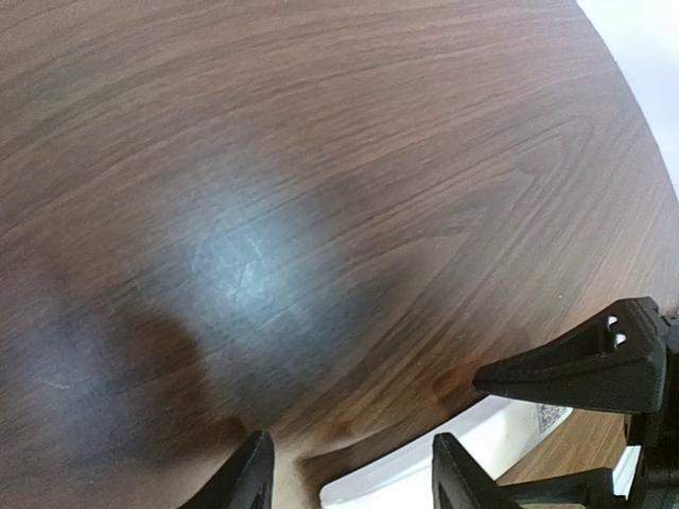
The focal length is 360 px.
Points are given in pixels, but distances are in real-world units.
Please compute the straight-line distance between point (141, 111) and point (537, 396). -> 19.2 cm
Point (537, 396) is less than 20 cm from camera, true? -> Yes
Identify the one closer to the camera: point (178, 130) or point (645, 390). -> Point (645, 390)
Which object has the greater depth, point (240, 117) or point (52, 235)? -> Point (240, 117)
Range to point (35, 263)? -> 9.9 cm
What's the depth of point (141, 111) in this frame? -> 12.2 cm
